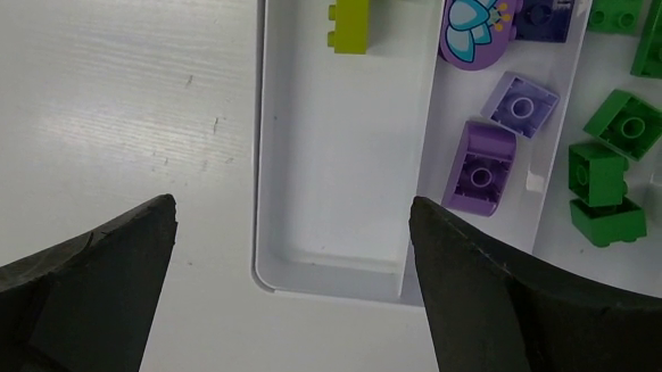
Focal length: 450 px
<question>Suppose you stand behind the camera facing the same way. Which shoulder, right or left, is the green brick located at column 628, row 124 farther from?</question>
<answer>left</answer>
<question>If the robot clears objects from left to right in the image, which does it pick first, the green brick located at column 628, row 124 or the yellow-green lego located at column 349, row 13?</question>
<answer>the yellow-green lego</answer>
